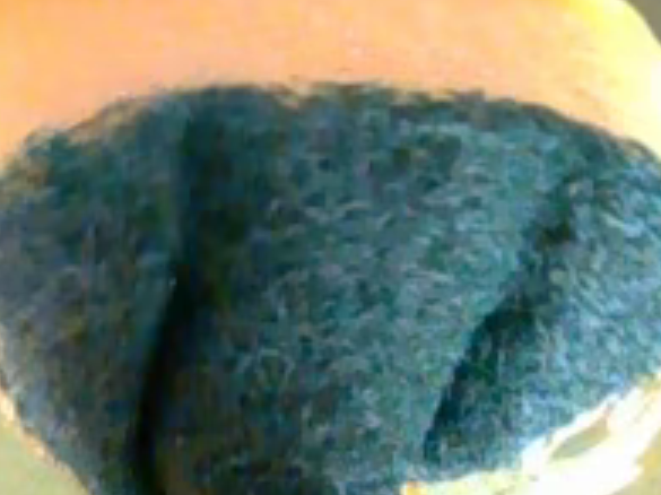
Query: Give the depth of the point at (405, 384) relative to the camera.
Result: Around 7.4 cm.
Query: What's the distance to the point at (228, 283) from the camera position?
Result: Around 7.2 cm.
Query: Where along the depth axis is the point at (418, 218), counting from the camera?
Result: Around 7.1 cm.
Query: depth of the point at (106, 327)
Result: Around 7.3 cm.
Query: Checking: how far is the point at (486, 367) from my camera right now?
Result: Around 7.9 cm.
Query: How far does the camera sit from the point at (466, 371)?
Result: Around 7.9 cm.
